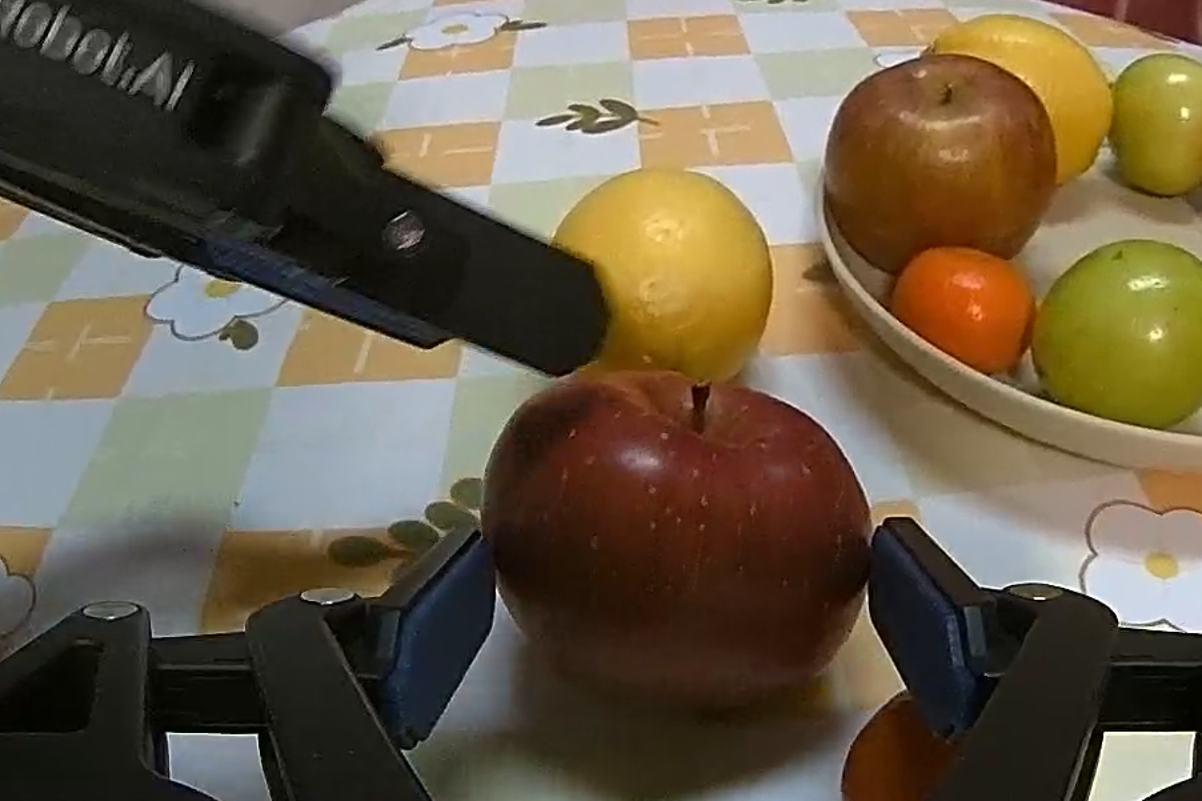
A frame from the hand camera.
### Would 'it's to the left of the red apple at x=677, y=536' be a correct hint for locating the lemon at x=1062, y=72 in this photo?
No

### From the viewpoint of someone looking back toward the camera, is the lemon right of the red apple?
No

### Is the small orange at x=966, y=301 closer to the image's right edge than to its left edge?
Yes

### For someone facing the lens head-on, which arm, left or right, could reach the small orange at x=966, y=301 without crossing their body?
Left

